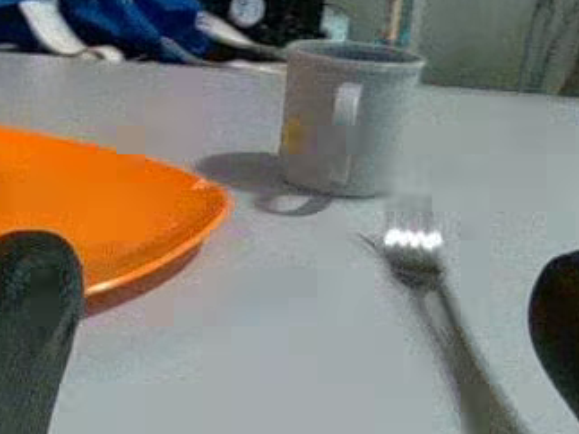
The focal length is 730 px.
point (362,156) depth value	0.410 m
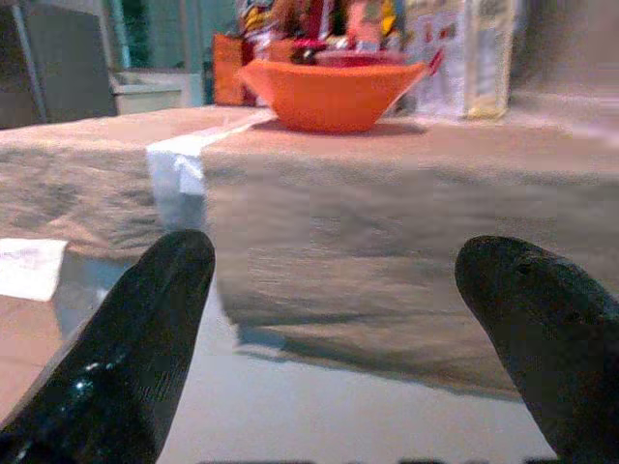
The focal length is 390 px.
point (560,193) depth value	0.239 m
